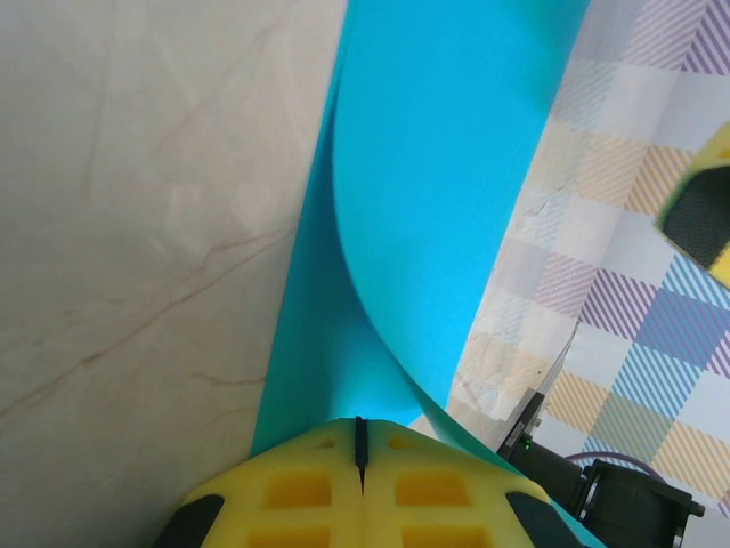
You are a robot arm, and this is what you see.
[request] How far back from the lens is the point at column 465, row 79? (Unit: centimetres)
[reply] 8.7 cm
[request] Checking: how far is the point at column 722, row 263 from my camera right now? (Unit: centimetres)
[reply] 10.6 cm
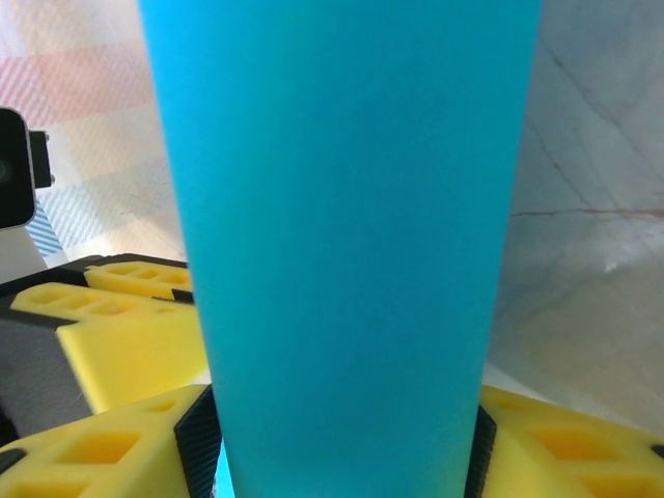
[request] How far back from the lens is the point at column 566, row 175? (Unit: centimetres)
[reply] 7.0 cm
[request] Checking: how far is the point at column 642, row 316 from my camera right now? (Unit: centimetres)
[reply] 7.1 cm
